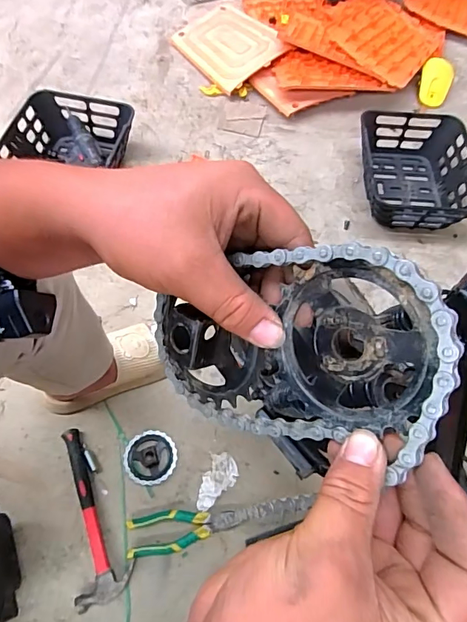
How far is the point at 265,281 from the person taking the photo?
23.2 centimetres

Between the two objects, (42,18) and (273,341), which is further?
(42,18)

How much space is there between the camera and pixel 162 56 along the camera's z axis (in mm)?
1215

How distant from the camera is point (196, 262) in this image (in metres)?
0.200

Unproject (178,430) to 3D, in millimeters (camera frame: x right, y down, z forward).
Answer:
(-101, 217, 796)

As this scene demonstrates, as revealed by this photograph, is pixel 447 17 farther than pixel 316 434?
Yes

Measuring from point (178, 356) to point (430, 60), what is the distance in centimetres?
133.4

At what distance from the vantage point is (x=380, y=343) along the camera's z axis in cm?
19.1

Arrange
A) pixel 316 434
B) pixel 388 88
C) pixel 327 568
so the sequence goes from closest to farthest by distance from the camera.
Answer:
pixel 327 568 < pixel 316 434 < pixel 388 88

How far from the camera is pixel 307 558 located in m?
0.165

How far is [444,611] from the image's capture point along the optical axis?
0.543 feet

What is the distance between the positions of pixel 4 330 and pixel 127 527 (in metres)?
0.563

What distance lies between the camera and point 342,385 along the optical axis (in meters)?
0.208

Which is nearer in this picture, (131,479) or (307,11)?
(131,479)

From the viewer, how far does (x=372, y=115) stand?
1047 mm

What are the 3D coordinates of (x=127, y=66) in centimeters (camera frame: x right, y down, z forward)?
(-29.3, -67.1, 120.1)

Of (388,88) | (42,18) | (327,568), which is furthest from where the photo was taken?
(42,18)

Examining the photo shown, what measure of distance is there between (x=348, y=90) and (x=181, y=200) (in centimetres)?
111.7

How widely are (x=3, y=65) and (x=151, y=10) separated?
0.463 meters

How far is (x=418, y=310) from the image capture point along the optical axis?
0.585 ft

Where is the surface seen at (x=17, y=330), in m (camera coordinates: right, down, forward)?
(-0.136, 0.012, 0.275)

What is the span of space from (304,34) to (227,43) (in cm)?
21.0

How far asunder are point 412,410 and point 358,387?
2.6 cm
